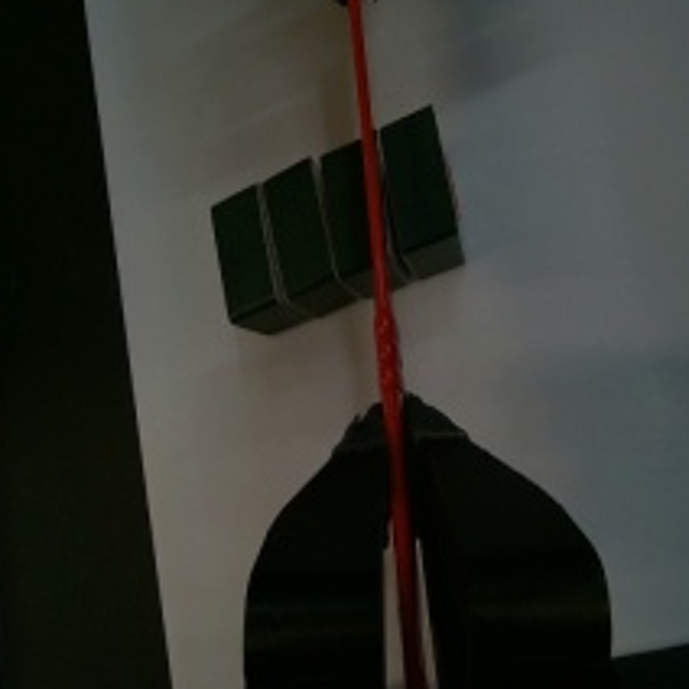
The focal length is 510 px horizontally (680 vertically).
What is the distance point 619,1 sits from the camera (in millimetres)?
202

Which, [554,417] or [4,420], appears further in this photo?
[4,420]

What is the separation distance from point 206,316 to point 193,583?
95 mm

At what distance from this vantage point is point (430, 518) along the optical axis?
94 mm

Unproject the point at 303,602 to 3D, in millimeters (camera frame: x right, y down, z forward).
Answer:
(-6, 27, 70)

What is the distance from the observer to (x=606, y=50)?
7.95 inches

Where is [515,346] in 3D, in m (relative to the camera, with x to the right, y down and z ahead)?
(0.070, 0.001, 0.203)

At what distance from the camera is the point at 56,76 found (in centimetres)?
29.1

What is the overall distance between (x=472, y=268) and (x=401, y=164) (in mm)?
52

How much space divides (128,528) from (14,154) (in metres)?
0.172

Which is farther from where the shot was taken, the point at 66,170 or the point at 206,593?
the point at 66,170

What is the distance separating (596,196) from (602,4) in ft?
0.195

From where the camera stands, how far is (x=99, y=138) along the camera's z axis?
27.8cm

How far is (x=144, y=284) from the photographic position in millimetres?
262

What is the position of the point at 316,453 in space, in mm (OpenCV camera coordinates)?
(-12, 36, 226)

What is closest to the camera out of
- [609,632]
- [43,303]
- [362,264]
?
[609,632]

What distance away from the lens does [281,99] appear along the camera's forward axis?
24.6 centimetres

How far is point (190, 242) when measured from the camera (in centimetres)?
25.6

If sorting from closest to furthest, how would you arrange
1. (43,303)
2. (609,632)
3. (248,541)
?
(609,632)
(248,541)
(43,303)

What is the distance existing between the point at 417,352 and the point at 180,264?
123mm

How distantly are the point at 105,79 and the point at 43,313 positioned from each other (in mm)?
99

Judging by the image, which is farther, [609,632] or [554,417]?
[554,417]

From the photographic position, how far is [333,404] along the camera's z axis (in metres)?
0.225
